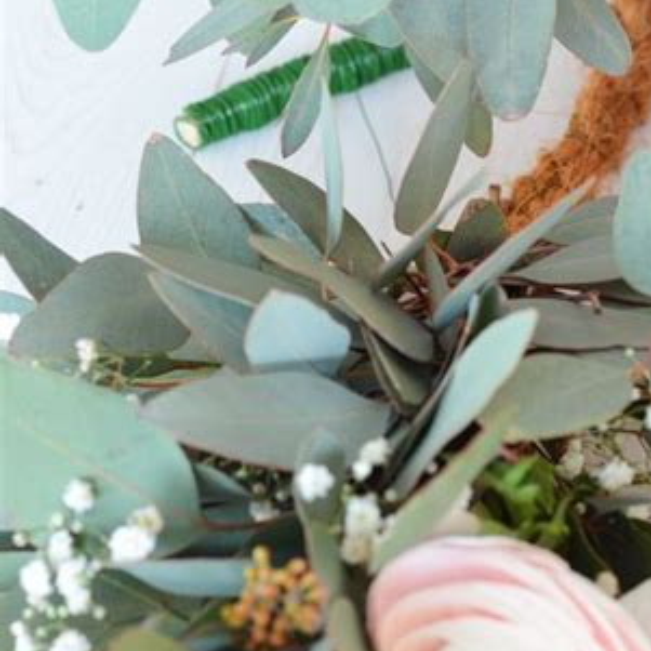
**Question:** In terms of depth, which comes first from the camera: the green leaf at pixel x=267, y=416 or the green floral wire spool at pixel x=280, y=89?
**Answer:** The green leaf

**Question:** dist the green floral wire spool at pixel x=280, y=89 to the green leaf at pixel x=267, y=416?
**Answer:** ~285 mm

